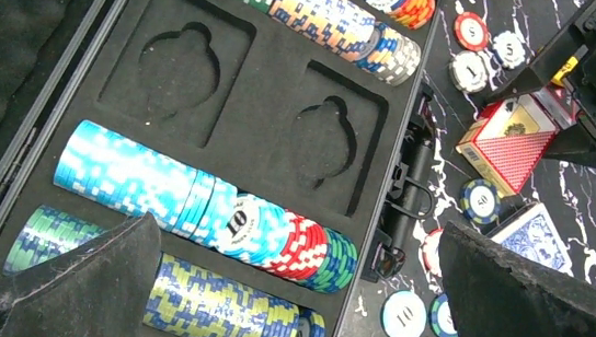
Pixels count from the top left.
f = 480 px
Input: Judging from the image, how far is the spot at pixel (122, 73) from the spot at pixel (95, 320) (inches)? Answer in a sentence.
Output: The spot at pixel (95, 320) lies at a distance from the spot at pixel (122, 73) of about 8.3 in.
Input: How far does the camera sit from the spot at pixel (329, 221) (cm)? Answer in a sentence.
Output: The distance between the lens and the spot at pixel (329, 221) is 30.8 cm.
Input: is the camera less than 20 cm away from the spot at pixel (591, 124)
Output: no
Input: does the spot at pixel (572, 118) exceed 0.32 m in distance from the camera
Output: yes
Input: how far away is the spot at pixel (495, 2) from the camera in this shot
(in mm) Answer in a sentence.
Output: Seen from the camera, the spot at pixel (495, 2) lies at a depth of 472 mm.
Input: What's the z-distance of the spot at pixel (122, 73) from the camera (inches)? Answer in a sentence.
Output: In camera coordinates, the spot at pixel (122, 73) has a depth of 11.3 in.
